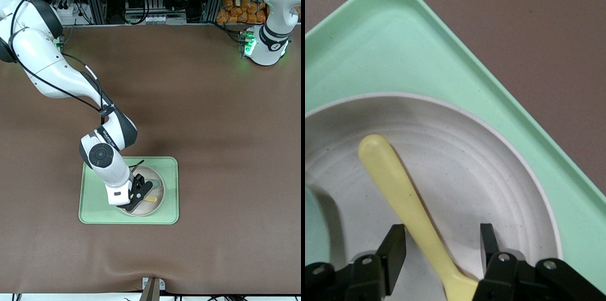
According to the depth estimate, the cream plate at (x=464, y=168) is 6.6 inches from the camera.
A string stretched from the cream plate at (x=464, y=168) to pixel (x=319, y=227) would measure 3.9 inches.
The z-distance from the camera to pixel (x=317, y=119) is 6.2 inches.
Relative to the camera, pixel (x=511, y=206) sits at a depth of 6.5 inches.
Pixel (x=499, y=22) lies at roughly 7.4 inches from the camera.
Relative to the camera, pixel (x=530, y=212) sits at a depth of 6.2 inches.
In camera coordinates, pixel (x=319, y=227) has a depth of 6.2 inches.
